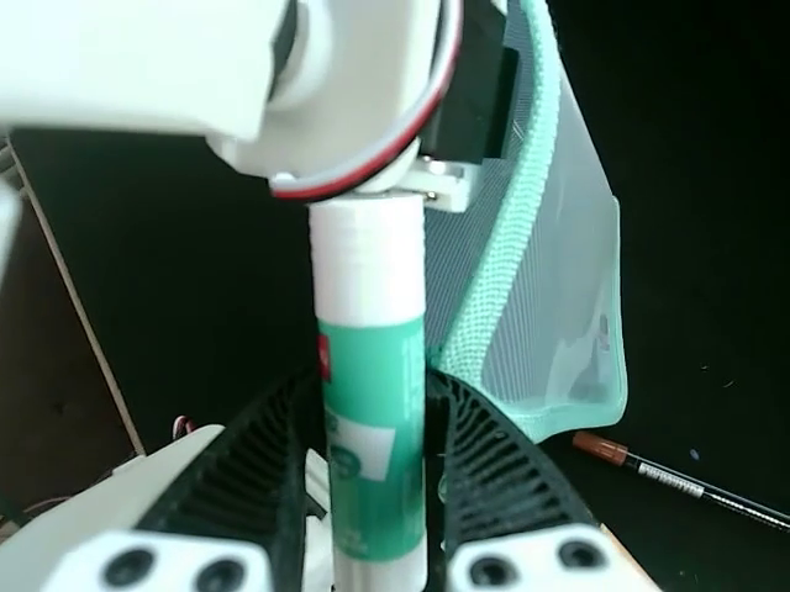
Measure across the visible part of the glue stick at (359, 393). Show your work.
Physical size ≈ 2.0 cm
Opposite edges: (323, 395), (423, 392)
Size in the image = √((423 - 323)² + (395 - 392)²) = 100 px
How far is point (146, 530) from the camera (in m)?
0.08
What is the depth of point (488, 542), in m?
0.08
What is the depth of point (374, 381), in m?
0.11
